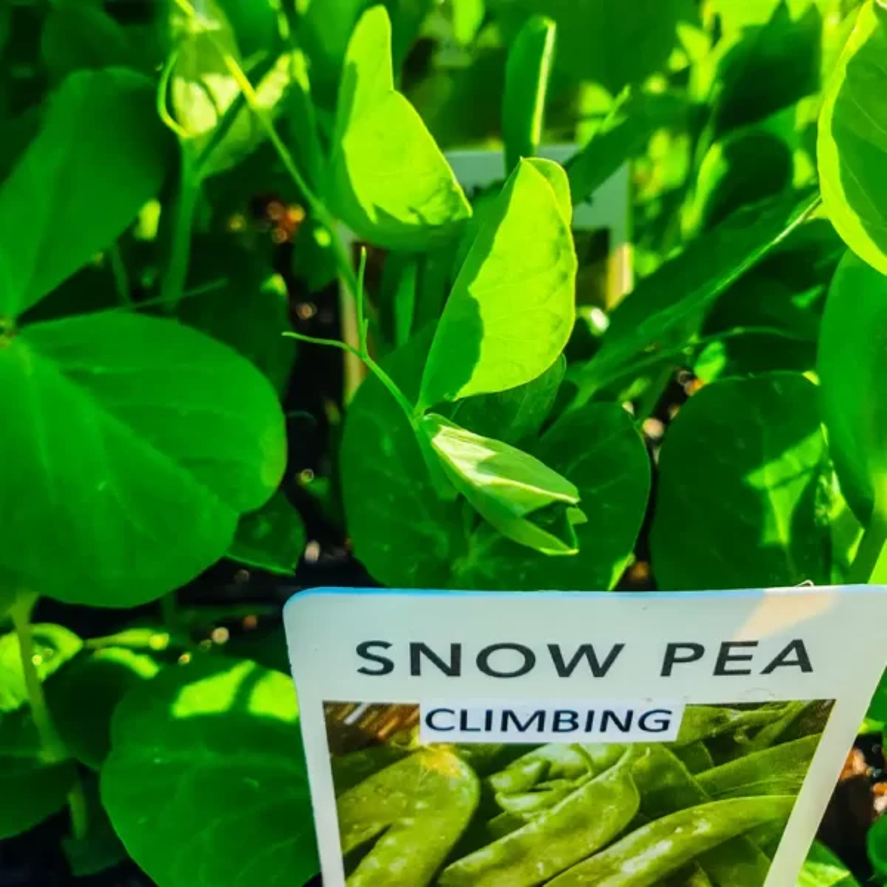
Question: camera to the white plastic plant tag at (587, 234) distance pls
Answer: 311mm

